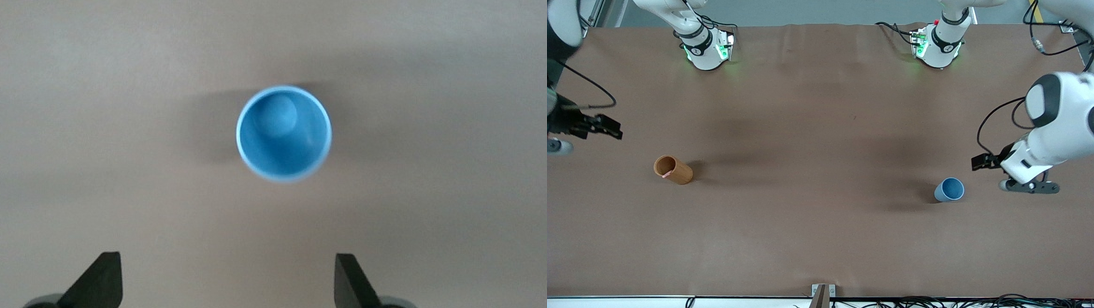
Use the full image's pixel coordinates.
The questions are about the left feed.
Operator: Need to know: does aligning with the blue cup seen at (283, 134) require a leftward move of the jaws?
A) No B) Yes
Robot: A
Operator: In gripper-forward terms, how far away is the blue cup seen at (283, 134) from the tips?
A) 118 millimeters B) 464 millimeters C) 921 millimeters D) 234 millimeters
Robot: D
